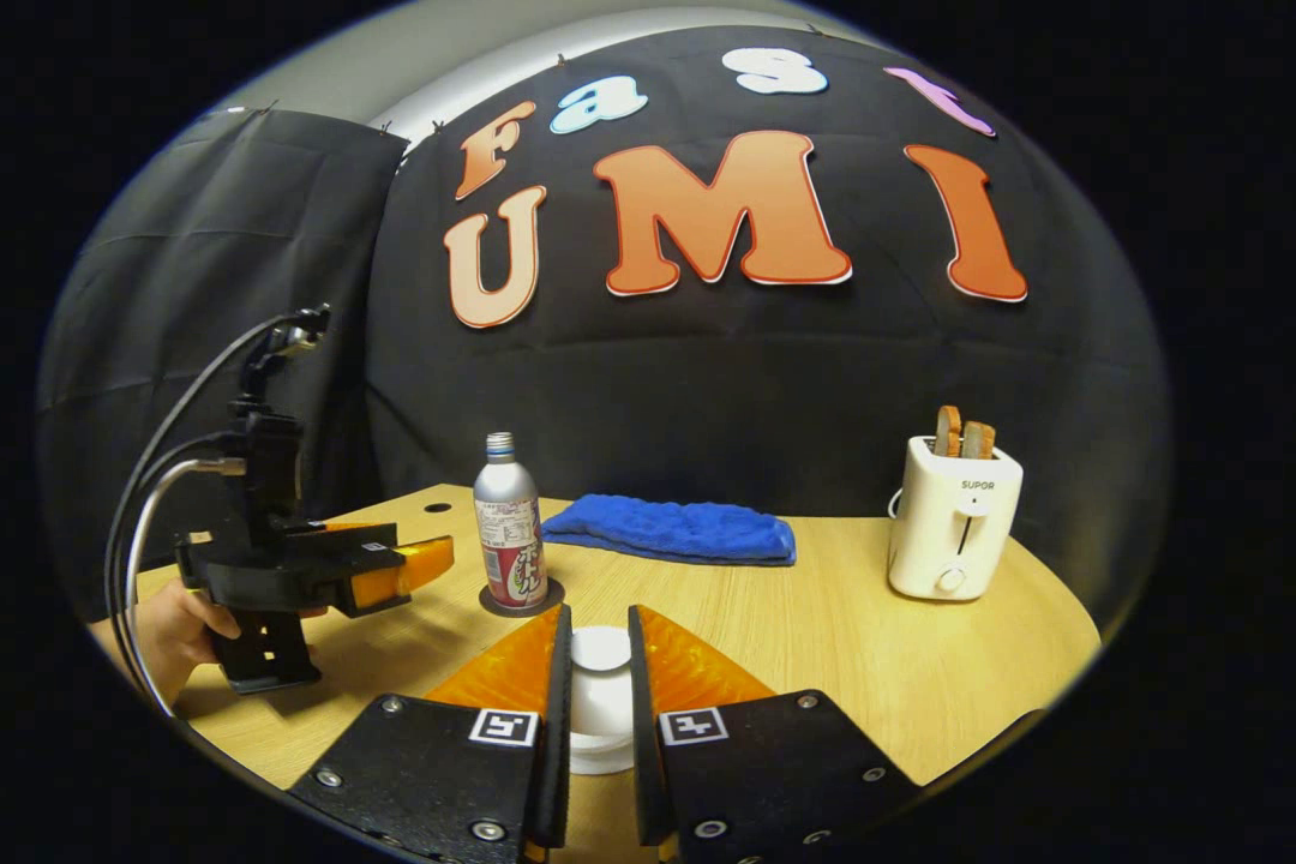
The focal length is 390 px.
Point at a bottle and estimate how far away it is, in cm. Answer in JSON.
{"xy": [510, 521], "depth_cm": 34.3}
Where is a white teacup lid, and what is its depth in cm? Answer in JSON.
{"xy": [601, 721], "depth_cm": 8.4}
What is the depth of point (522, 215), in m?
0.676
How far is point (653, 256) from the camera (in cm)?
55.3
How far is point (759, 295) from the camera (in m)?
0.489
